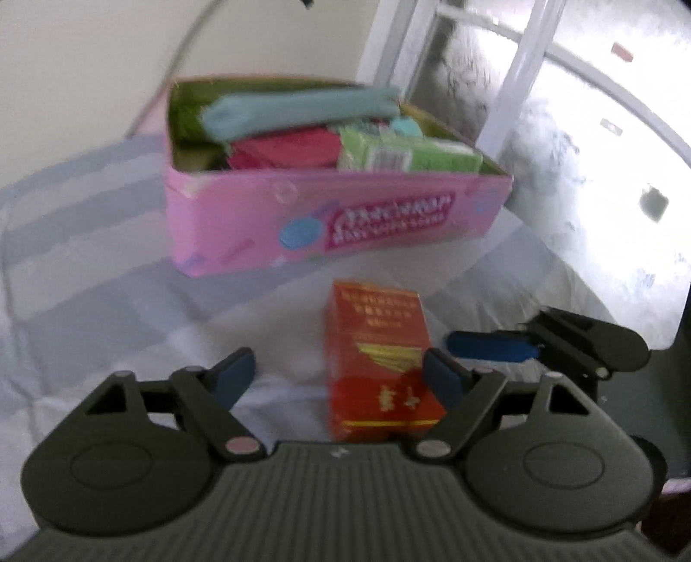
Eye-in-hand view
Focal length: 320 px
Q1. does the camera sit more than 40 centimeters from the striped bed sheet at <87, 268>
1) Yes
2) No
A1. 2

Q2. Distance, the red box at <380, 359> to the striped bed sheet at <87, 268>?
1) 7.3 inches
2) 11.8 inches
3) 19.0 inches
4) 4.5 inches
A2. 1

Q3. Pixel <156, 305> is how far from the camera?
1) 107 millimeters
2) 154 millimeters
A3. 2

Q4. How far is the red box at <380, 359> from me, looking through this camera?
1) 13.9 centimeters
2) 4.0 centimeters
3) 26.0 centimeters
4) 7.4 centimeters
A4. 1

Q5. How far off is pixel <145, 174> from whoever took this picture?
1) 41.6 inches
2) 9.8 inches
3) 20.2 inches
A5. 2

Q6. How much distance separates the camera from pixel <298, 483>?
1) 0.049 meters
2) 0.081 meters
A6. 1

